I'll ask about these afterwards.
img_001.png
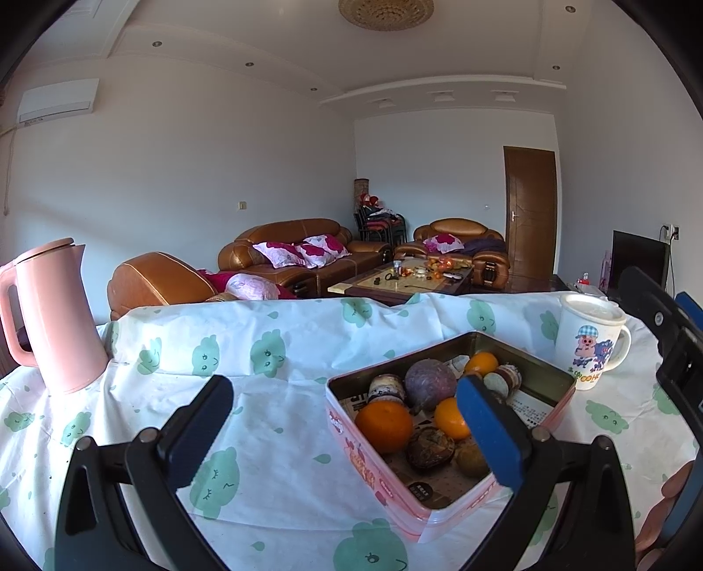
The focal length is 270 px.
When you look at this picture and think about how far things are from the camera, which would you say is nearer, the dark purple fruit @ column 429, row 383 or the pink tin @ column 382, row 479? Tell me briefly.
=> The pink tin, I think.
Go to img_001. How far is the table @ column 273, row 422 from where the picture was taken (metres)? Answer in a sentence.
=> Its depth is about 0.23 m.
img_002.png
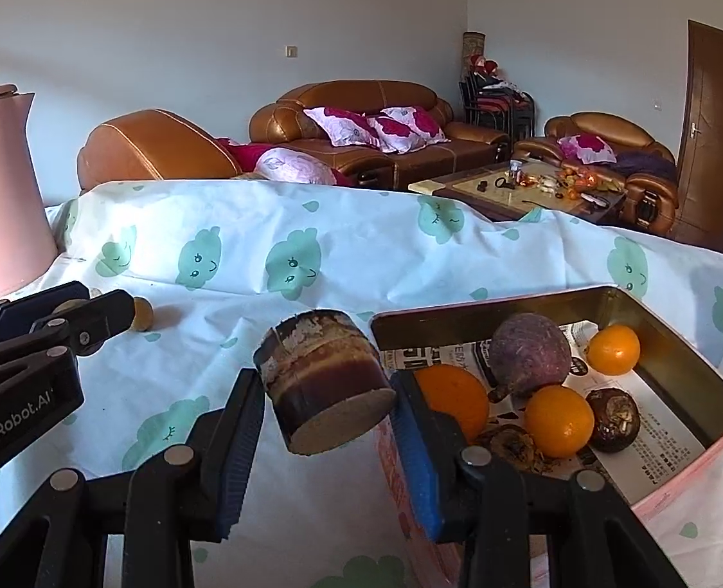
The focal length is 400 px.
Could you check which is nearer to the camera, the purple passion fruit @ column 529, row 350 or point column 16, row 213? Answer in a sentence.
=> I'd say the purple passion fruit @ column 529, row 350.
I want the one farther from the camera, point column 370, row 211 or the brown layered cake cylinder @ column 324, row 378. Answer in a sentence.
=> Point column 370, row 211 sits farther back.
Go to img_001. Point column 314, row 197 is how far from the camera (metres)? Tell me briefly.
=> Approximately 3.65 m.
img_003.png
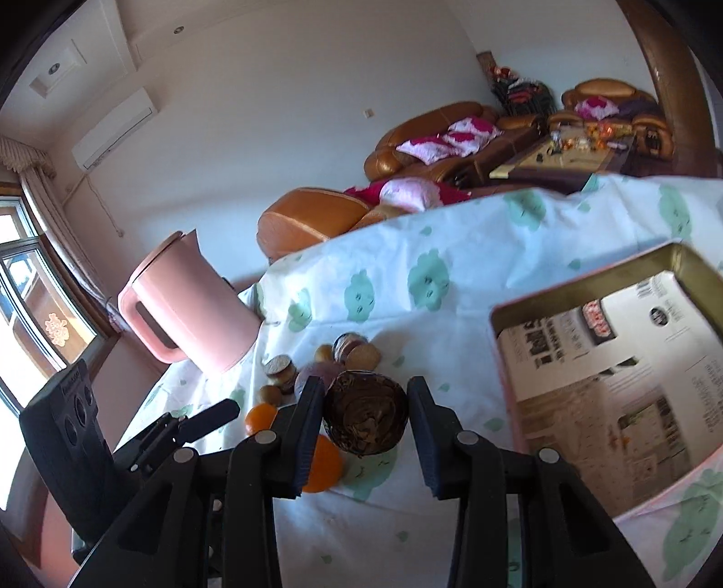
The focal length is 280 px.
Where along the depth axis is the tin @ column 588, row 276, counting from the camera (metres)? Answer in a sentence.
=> It's 0.15 m away.
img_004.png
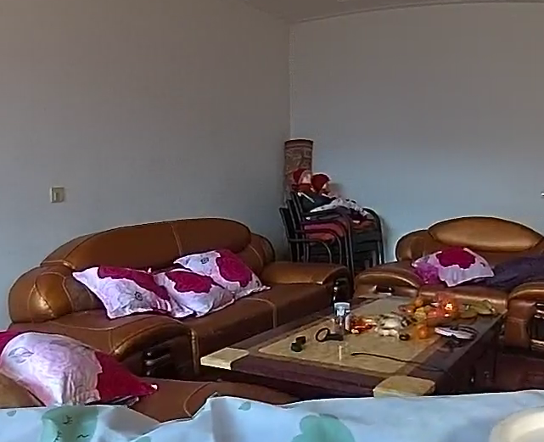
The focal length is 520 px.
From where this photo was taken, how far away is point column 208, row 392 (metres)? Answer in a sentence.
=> I'd say 1.51 m.
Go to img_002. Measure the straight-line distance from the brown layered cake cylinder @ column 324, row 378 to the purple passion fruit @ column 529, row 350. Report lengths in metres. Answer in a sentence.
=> It comes to 0.14 m.
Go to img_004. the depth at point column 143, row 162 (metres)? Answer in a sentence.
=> The camera is 3.43 m from point column 143, row 162.
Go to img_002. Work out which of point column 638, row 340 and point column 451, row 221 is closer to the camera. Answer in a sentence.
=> Point column 638, row 340 is in front.
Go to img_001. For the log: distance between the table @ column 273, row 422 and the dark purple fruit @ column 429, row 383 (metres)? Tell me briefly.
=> Best guess: 0.15 m.
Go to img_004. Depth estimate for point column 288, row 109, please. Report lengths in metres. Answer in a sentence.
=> The depth is 4.94 m.
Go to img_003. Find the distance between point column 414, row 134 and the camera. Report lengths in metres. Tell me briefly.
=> 2.39 m or so.
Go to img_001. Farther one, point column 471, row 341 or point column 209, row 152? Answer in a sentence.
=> The more distant is point column 209, row 152.
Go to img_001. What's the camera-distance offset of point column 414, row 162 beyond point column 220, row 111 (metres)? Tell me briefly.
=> Close to 1.81 m.
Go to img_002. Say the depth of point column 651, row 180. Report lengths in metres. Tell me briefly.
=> Estimated at 2.43 m.
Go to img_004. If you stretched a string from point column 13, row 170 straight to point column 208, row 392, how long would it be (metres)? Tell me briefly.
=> Best guess: 1.85 m.
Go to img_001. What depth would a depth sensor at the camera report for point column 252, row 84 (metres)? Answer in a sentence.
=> Point column 252, row 84 sits about 2.34 m away.
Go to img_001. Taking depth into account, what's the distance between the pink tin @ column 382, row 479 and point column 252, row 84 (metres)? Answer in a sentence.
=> They're about 3.69 m apart.
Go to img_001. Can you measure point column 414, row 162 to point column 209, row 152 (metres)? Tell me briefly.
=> Roughly 3.19 m.
